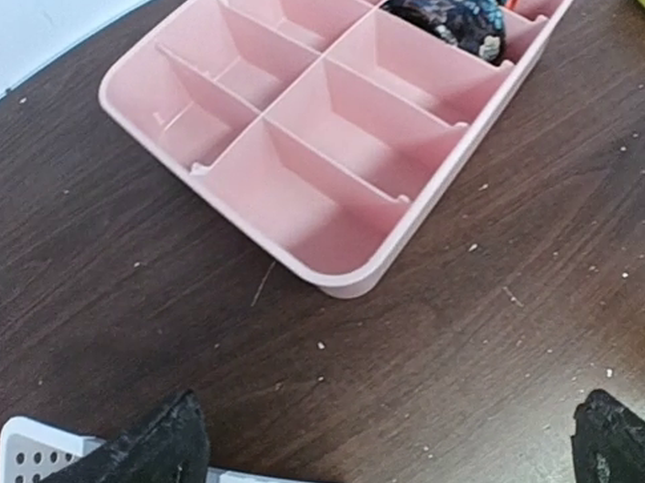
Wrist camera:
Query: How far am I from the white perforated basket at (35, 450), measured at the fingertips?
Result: The distance from the fingertips to the white perforated basket at (35, 450) is 264 mm.
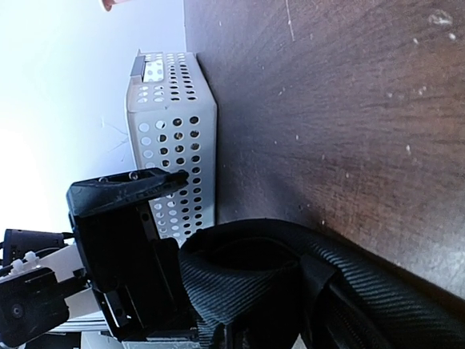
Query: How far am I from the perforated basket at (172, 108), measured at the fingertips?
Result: The distance from the fingertips to the perforated basket at (172, 108) is 193 mm.
